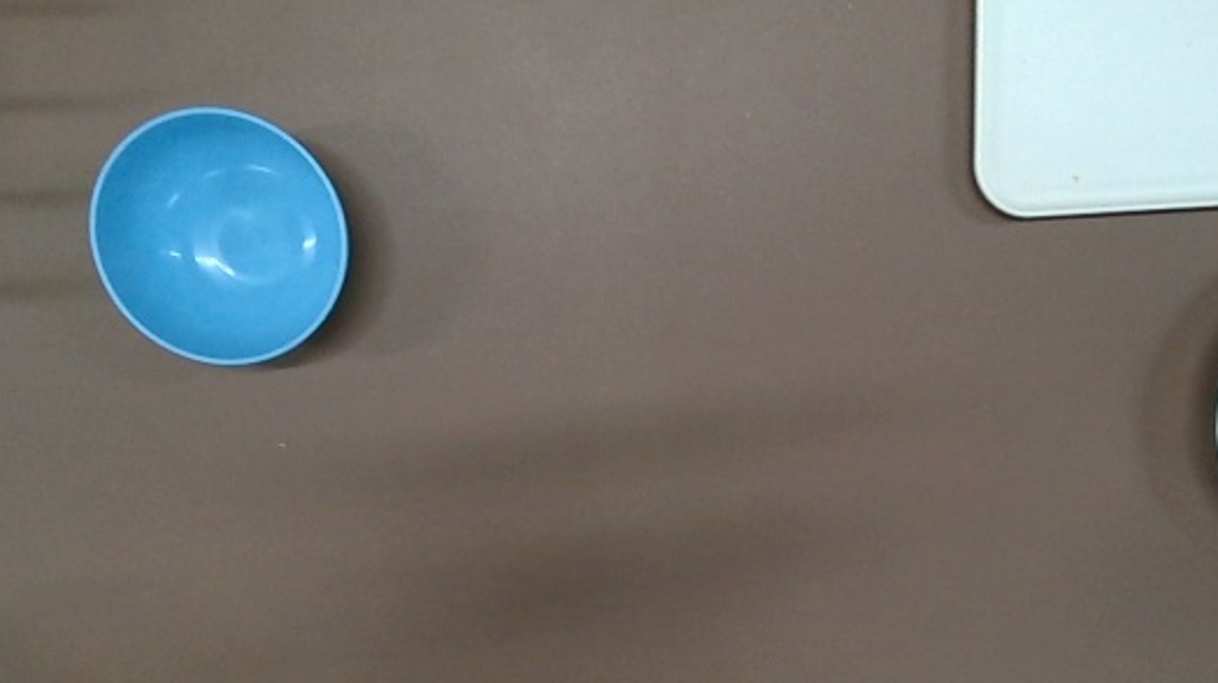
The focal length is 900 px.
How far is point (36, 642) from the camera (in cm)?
57.6
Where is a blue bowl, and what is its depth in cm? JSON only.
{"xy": [217, 219], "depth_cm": 51.6}
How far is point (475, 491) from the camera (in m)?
0.567
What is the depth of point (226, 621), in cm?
57.8
